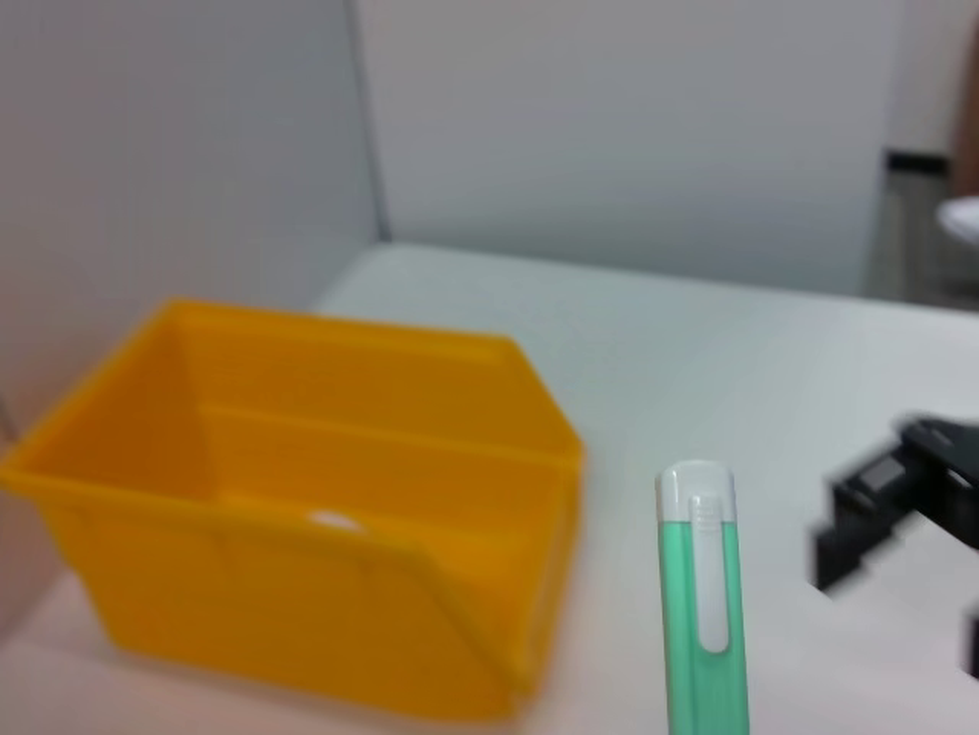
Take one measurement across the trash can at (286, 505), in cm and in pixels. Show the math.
Physical span ~ 17.4 cm
Opposite edges: (262, 680), (314, 316)
Span in pixels = sqrt((314 - 262)**2 + (680 - 316)**2) = 368 px
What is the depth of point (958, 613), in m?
0.45
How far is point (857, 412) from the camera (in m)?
0.58
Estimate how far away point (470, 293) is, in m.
0.72
